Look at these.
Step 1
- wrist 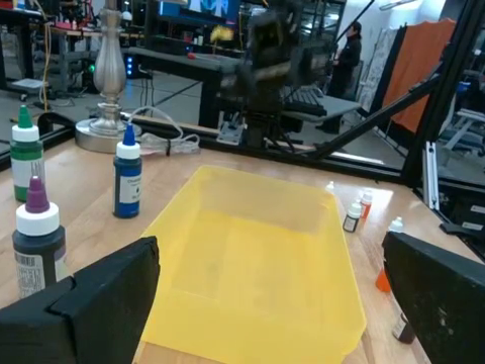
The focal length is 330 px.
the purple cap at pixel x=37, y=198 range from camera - 22.6 centimetres
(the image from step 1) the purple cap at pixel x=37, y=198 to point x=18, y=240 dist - 3.4 centimetres
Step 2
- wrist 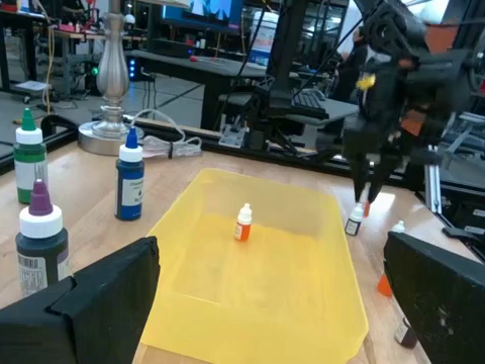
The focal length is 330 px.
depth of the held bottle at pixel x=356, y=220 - 49.3 centimetres
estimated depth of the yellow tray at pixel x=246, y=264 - 38.2 centimetres
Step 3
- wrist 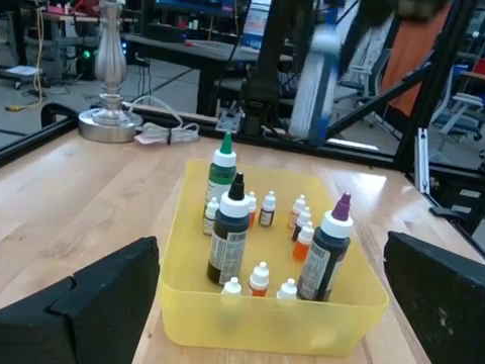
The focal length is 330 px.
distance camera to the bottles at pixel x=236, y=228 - 29.9 centimetres
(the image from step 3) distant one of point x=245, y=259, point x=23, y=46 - point x=23, y=46
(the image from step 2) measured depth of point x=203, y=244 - 40.3 centimetres
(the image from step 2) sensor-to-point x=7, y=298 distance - 27.6 centimetres
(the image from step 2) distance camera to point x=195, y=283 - 33.6 centimetres
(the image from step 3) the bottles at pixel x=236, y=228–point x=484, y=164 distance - 78.1 centimetres
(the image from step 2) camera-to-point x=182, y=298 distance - 23.5 centimetres
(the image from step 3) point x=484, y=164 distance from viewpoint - 79.7 centimetres
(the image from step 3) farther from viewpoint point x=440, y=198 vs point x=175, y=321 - point x=440, y=198
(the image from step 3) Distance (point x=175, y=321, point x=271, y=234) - 21.1 centimetres
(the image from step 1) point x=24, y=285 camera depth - 23.7 centimetres
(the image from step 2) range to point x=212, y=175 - 45.5 centimetres
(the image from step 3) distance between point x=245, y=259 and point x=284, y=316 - 13.5 centimetres
